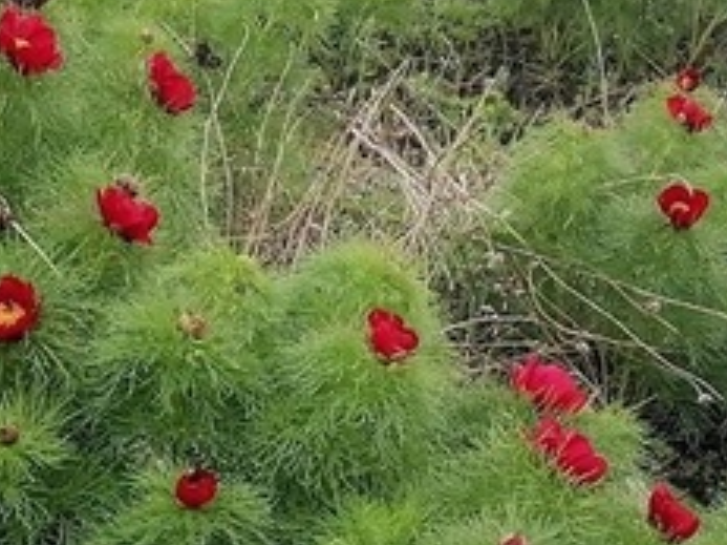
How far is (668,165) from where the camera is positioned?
3443 millimetres

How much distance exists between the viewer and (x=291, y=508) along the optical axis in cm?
214

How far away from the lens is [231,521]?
2.05 metres

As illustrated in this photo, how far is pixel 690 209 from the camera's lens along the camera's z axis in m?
3.03

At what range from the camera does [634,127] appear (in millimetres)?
3573

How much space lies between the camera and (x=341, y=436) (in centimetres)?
214

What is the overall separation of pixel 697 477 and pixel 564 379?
3.51ft

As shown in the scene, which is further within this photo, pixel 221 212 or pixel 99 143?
pixel 221 212

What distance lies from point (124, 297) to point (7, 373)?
0.65 feet

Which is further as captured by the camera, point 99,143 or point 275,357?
point 99,143

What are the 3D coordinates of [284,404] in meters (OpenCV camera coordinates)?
(-0.10, 0.17, 2.18)

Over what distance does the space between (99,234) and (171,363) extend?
0.86 feet

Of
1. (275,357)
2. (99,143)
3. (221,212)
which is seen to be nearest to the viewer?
(275,357)

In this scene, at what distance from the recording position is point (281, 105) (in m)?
3.88

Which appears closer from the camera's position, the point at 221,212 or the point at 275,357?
the point at 275,357

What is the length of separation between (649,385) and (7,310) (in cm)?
156

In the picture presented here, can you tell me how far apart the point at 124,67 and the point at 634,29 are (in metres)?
2.19

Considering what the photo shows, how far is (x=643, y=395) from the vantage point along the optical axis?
338 cm

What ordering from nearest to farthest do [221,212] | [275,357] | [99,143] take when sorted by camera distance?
[275,357] → [99,143] → [221,212]

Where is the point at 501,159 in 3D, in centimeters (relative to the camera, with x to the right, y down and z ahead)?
(30, -25, 396)

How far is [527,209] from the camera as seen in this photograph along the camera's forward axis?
11.0ft

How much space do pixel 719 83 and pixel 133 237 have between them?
9.45 ft

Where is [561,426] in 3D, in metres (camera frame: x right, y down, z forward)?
(0.25, 0.20, 2.24)
